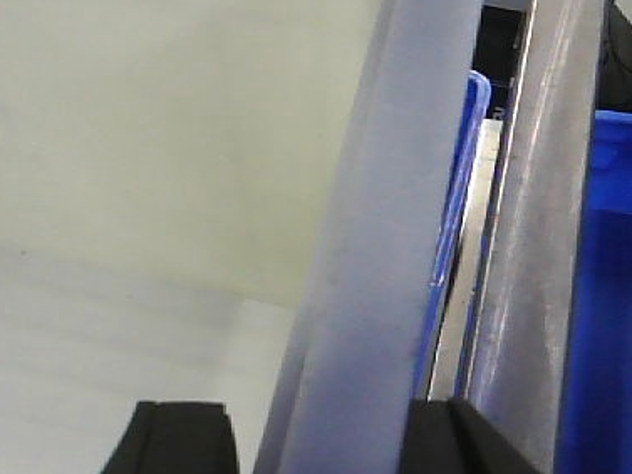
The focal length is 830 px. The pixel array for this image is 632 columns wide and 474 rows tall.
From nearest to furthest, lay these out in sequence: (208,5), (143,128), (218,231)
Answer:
(208,5)
(143,128)
(218,231)

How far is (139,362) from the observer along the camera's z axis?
0.335 m

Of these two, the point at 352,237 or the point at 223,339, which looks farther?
the point at 223,339

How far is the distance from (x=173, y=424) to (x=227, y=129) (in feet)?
0.549

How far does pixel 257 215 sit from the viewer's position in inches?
11.55

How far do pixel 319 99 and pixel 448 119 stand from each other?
0.377ft

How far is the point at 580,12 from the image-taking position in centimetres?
44.2

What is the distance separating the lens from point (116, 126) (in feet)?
0.883

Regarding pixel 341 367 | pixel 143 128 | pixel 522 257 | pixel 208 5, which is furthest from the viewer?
pixel 522 257

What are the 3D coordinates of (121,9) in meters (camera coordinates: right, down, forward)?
(-0.054, -0.064, 0.231)

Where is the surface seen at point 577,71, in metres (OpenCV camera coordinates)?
(0.131, -0.083, 0.421)

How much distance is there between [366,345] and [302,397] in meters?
0.011

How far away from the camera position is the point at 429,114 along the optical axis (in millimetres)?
131

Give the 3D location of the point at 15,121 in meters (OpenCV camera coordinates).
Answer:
(-0.100, -0.039, 0.277)

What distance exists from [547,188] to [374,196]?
0.911ft

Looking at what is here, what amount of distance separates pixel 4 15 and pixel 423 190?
0.168 m

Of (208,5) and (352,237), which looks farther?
(208,5)

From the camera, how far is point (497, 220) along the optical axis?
37.5 cm

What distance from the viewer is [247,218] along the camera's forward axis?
0.972 ft

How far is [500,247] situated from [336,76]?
0.523 ft

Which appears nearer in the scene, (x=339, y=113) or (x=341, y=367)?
(x=341, y=367)

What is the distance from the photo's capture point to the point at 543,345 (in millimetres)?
340

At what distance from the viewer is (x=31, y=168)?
0.300 meters
